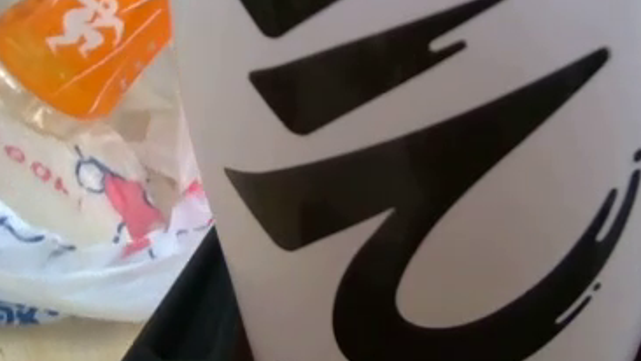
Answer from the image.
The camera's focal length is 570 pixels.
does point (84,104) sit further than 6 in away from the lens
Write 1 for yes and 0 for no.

1

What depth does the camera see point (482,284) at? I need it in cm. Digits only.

6.0

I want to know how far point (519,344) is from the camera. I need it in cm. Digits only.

6.4

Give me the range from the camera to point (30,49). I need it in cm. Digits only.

31.3

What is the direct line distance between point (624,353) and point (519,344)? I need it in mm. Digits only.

19

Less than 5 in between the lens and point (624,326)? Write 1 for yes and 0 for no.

1

